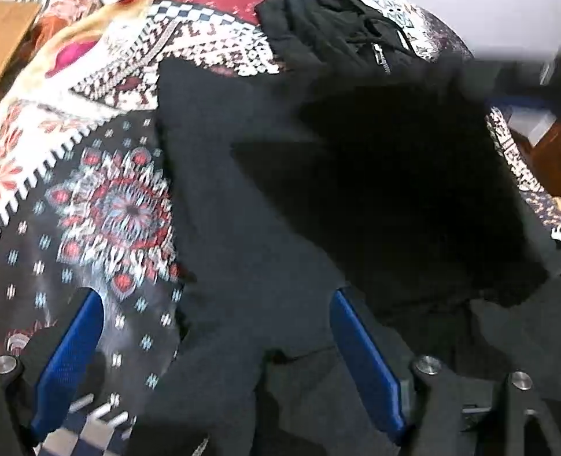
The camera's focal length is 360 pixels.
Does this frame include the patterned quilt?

Yes

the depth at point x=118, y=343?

Roughly 160 mm

